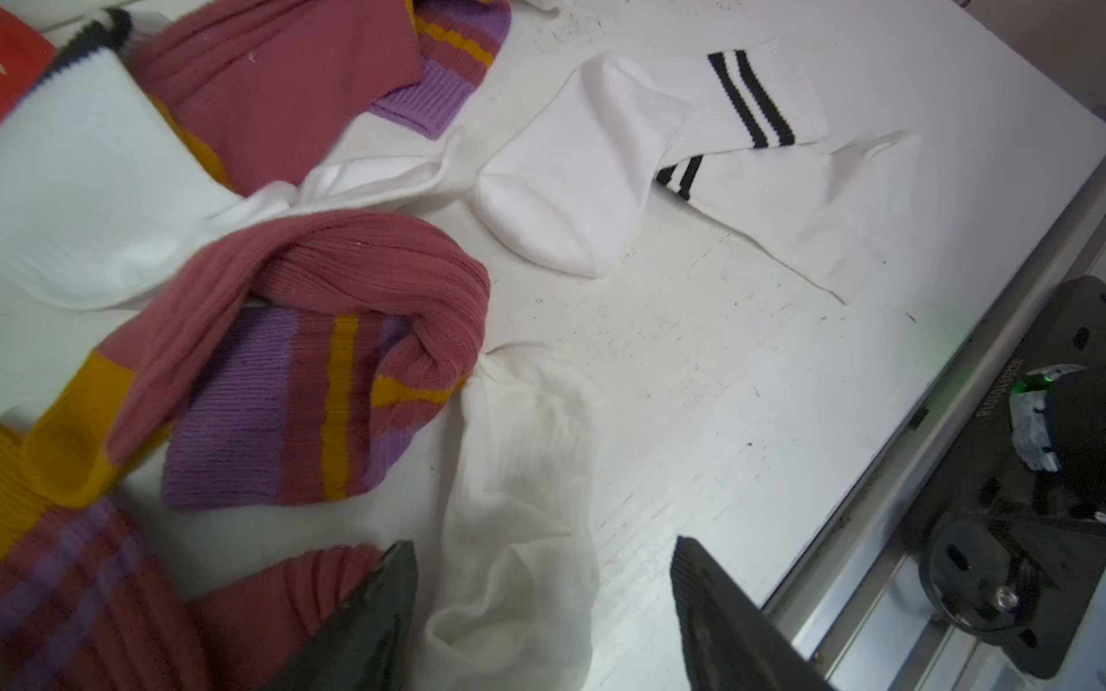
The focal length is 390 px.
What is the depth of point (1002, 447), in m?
0.179
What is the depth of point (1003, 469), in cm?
17.5
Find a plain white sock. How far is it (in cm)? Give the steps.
Position in the image: (526, 479)
Edges: (443, 514), (590, 528)
Size in the image = √((590 − 443)² + (528 − 514)²) = 148 px
Physical size ≈ 5.8 cm
Depth = focal length × physical size ÷ size in the image = 390 × 5.8 ÷ 148 = 15.3 cm
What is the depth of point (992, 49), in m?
0.285
